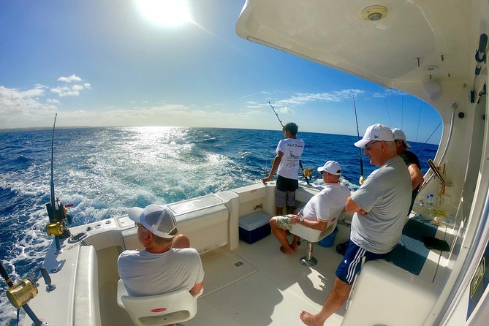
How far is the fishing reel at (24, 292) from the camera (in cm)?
71.3
